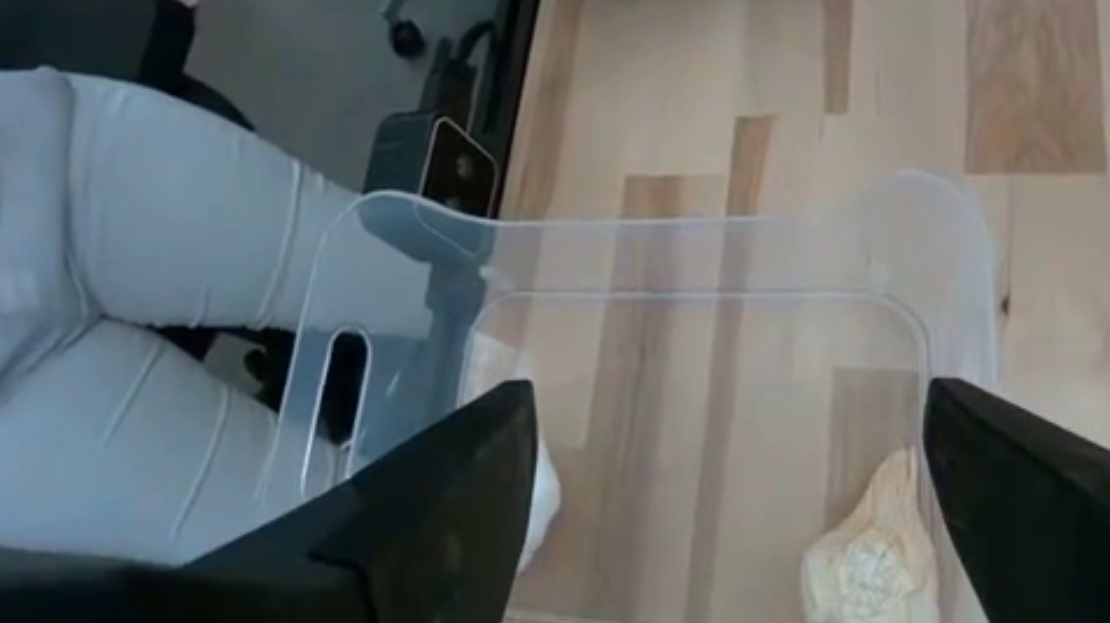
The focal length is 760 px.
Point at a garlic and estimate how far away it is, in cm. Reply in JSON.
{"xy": [868, 565], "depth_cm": 22.2}
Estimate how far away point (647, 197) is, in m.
0.307
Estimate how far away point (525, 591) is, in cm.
27.0
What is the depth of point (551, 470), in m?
0.278
